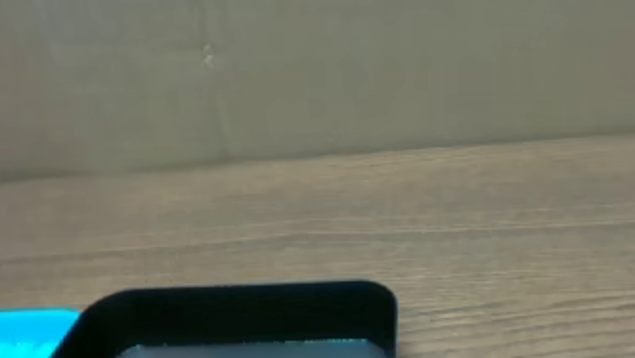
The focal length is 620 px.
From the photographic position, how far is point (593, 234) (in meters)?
0.44

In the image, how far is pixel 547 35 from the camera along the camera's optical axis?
56.5 cm

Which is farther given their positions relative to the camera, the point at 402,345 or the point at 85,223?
the point at 85,223

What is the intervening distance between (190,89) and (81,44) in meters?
0.11

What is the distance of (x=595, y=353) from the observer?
33.8 centimetres

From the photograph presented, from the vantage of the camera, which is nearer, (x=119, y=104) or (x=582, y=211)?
(x=582, y=211)

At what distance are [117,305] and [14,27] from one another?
0.37m

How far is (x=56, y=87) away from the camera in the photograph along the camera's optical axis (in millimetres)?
644

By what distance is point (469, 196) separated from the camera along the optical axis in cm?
52.1

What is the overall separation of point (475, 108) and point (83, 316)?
40.6cm

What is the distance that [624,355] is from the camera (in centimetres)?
33.3

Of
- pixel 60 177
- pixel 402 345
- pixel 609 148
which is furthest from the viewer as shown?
pixel 60 177

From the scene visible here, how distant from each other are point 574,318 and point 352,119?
0.32 meters

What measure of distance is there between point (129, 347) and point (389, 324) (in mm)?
165

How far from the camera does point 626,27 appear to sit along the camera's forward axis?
1.815 feet

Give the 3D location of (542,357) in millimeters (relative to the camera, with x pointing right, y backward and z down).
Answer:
(127, -342, 100)

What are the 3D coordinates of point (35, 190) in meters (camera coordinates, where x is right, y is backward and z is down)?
(-0.289, -0.661, 0.011)

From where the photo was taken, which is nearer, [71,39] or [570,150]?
[570,150]

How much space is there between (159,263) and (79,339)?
137 mm

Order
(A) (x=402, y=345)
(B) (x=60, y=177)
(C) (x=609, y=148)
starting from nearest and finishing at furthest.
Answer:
(A) (x=402, y=345)
(C) (x=609, y=148)
(B) (x=60, y=177)

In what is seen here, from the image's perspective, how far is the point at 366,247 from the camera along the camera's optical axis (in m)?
0.47

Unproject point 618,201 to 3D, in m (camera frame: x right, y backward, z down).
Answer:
(0.240, -0.477, 0.018)

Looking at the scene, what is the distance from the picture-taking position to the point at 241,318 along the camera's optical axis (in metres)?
0.38
